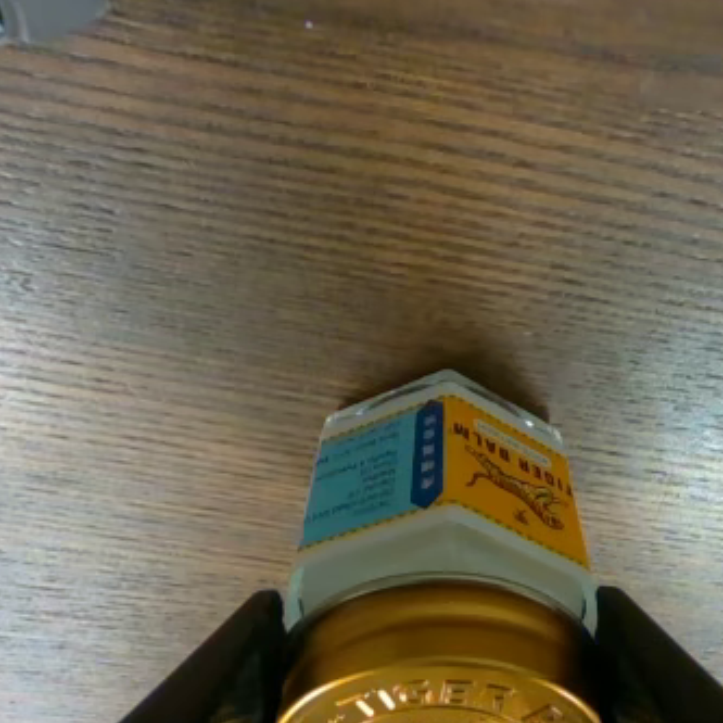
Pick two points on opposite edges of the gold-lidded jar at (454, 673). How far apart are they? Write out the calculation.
Actual span ≈ 3.2 cm
Opposite edges: (289, 673), (582, 673)
Span in pixels = 582 - 289 = 293 px
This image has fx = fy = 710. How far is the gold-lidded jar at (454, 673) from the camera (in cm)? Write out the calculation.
Distance = focal length * actual span / span in pixels = 710 * 3.2 / 293 = 7.8 cm
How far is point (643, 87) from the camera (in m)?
0.088
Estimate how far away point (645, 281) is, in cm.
10.3
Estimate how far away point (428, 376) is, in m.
0.112
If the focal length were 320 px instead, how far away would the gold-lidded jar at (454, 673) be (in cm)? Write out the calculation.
Distance = focal length * actual span / span in pixels = 320 * 3.2 / 293 = 3.5 cm
